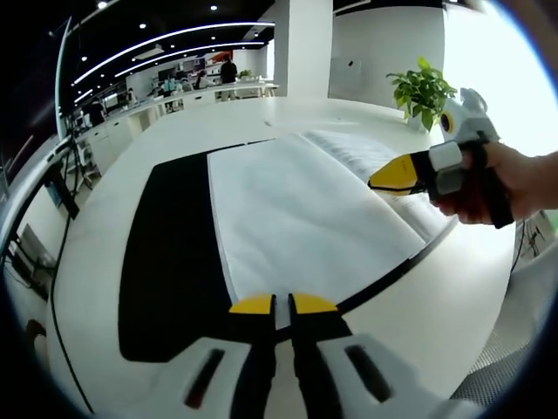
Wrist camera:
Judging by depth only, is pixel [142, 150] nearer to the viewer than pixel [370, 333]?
No.
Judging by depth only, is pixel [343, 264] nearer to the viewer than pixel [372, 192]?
Yes.
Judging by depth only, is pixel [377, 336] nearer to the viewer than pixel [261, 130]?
Yes.
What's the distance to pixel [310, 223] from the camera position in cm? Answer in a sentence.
From the viewpoint of this photo, pixel [310, 223] is 17.5 centimetres away.
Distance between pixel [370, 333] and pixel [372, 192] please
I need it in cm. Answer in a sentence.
The Euclidean distance from pixel [370, 333] to pixel [372, 192] measures 16.2 centimetres.
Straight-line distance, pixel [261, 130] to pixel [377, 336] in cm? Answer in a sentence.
The distance of pixel [261, 130] from pixel [377, 336] is about 43.1 centimetres.
